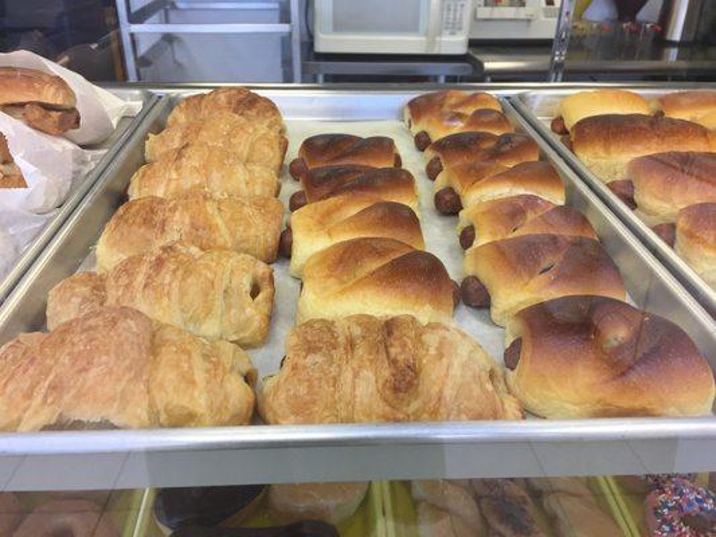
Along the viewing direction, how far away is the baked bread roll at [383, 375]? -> About 19.7 inches.
